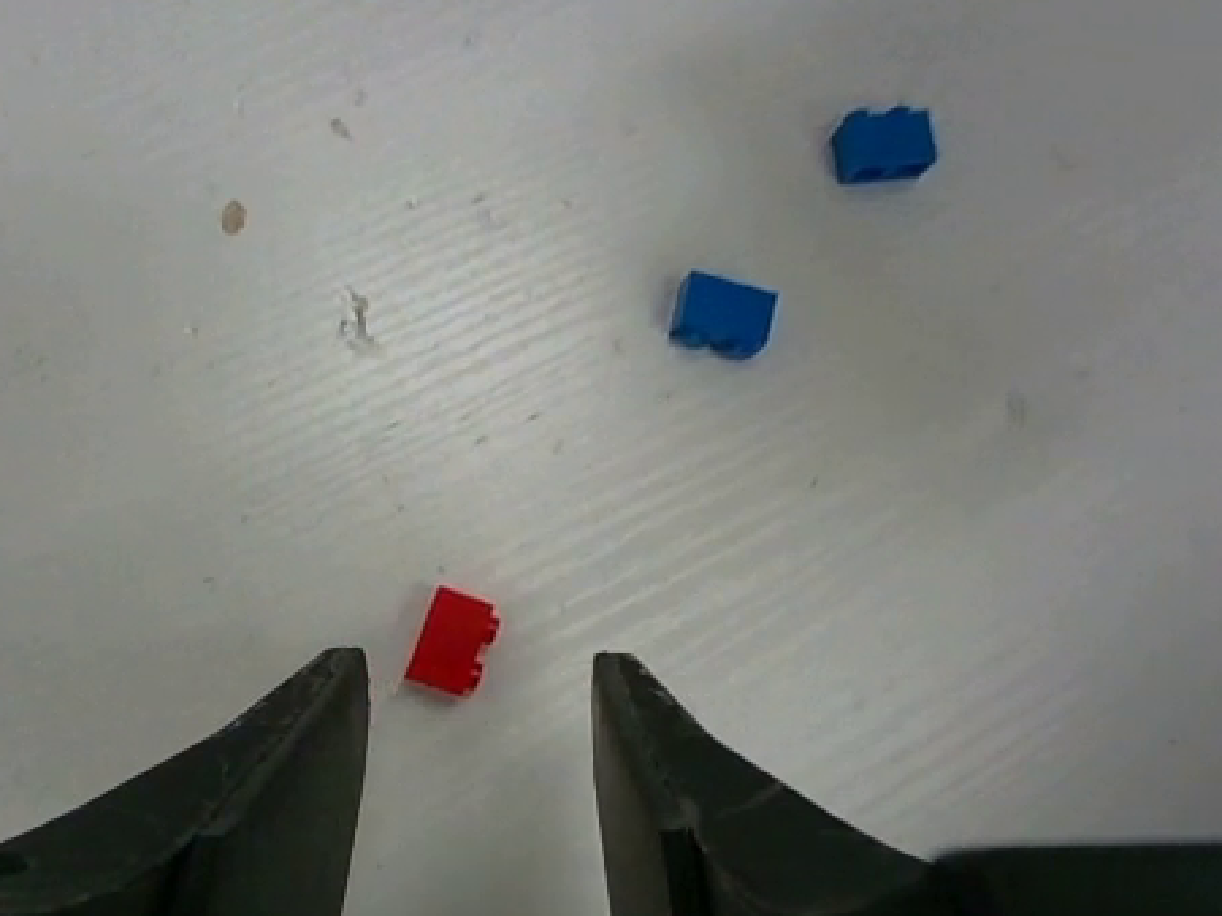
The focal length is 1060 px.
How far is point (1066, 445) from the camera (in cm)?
19.3
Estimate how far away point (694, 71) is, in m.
0.192
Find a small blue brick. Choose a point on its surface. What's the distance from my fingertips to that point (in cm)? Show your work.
Where the fingertips would meet: pixel (493, 676), depth ≈ 14.9 cm
Small blue brick: pixel (881, 144), depth ≈ 18.7 cm
Ahead = object depth - fingertip depth = 18.7 - 14.9 = 3.8 cm
Right of the fingertips ≈ 6.8 cm
Down from the fingertips ≈ -9.0 cm
Distance = √(ahead² + right² + down²) = √(3.8² + 6.8² + (-9.0)²) = 11.9 cm
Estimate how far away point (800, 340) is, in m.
0.189
